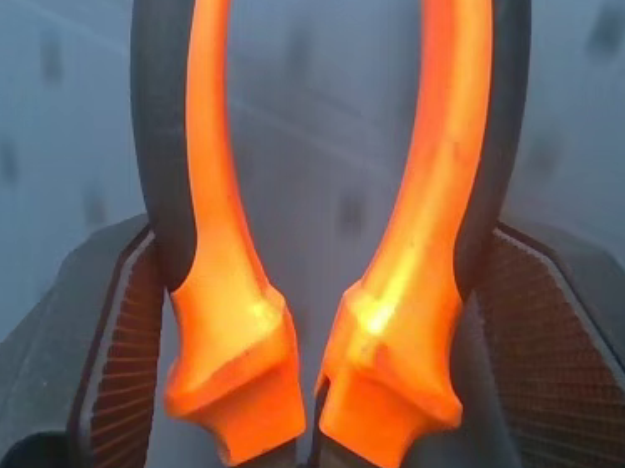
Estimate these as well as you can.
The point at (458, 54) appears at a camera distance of 3.0 inches.
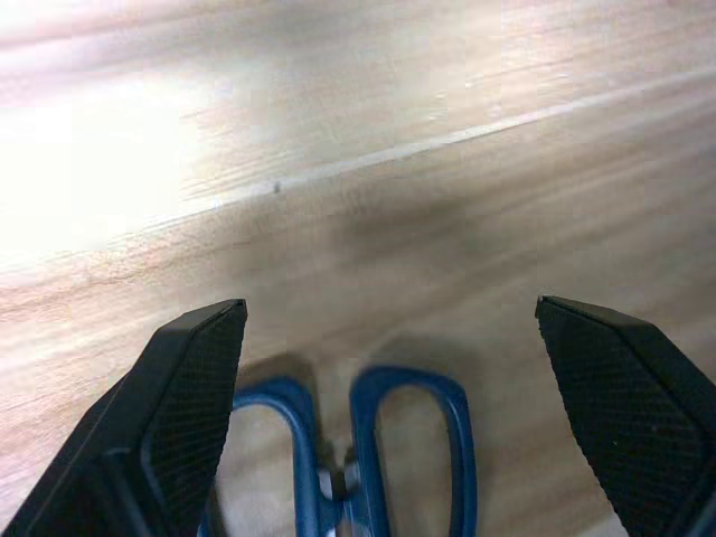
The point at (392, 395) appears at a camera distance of 5.9 inches.
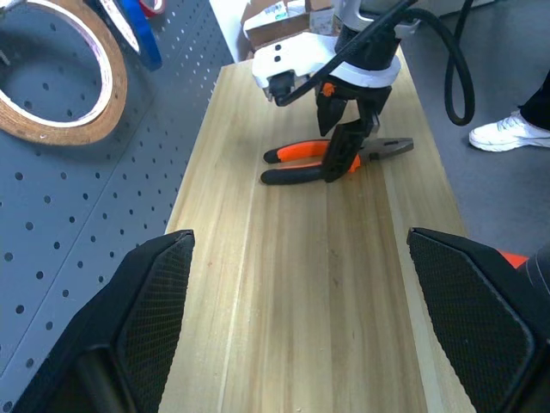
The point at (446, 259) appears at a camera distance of 3.3 inches.
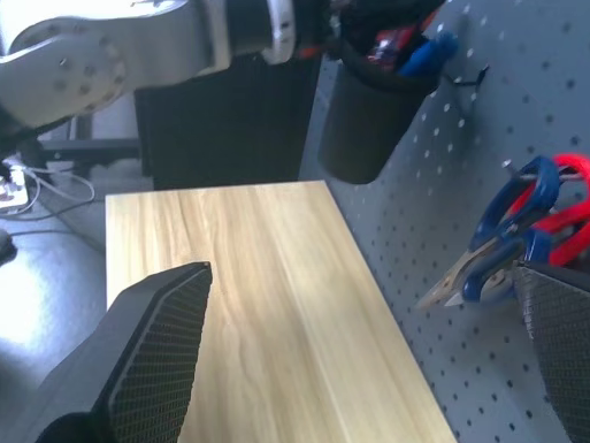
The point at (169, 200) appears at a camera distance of 22.4 inches.
